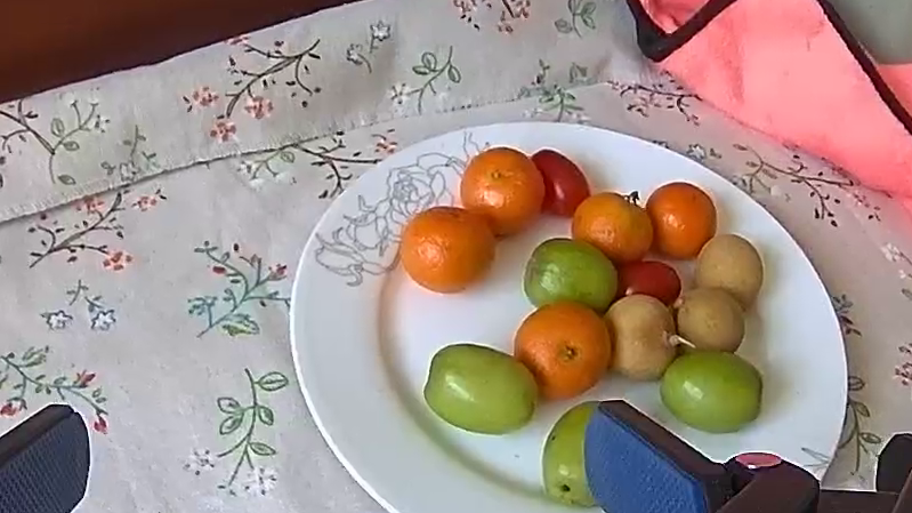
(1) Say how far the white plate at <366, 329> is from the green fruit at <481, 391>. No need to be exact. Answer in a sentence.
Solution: It comes to 0.05 meters.
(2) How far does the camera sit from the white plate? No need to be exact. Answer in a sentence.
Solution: That's 0.29 meters.
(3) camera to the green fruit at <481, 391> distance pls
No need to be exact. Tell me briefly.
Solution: Around 0.25 meters.
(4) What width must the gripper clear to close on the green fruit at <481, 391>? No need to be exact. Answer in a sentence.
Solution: My estimate is 0.03 meters.
